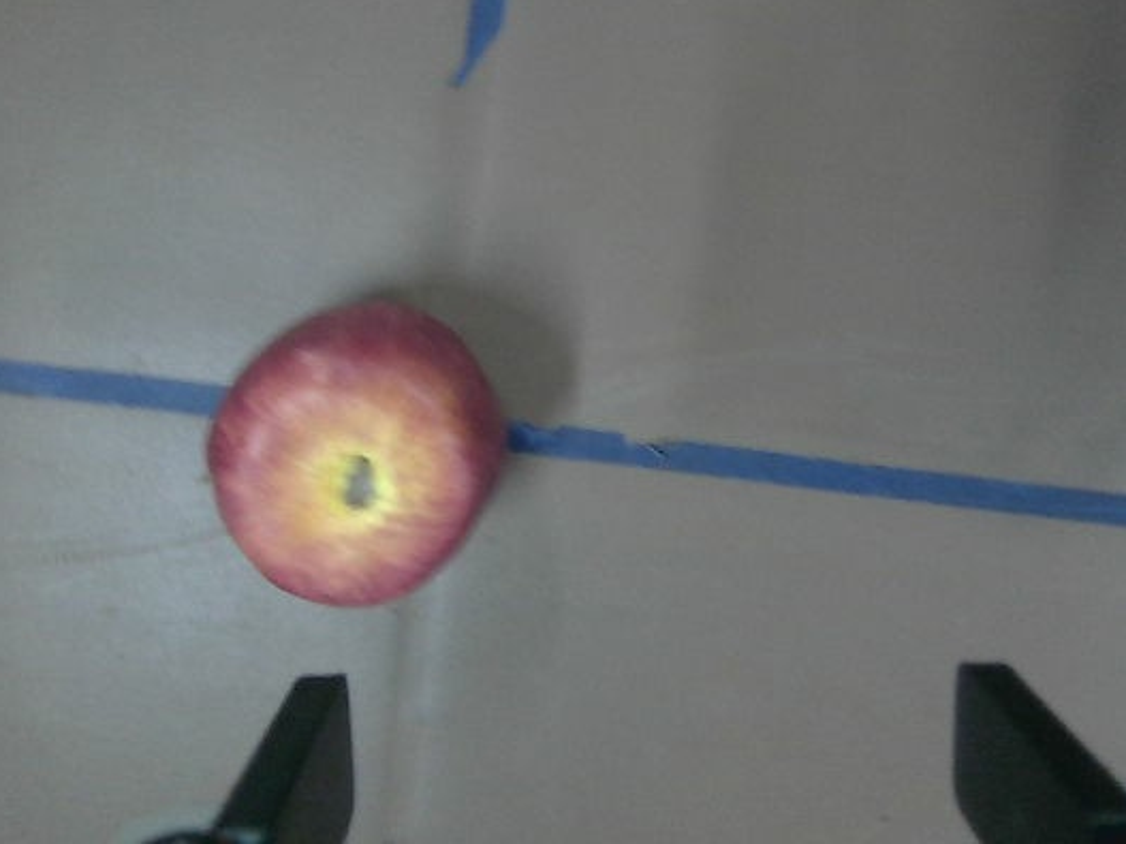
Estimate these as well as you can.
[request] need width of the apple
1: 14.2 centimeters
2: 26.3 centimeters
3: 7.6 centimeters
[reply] 3: 7.6 centimeters
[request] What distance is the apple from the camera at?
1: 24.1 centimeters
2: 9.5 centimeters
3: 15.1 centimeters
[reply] 1: 24.1 centimeters
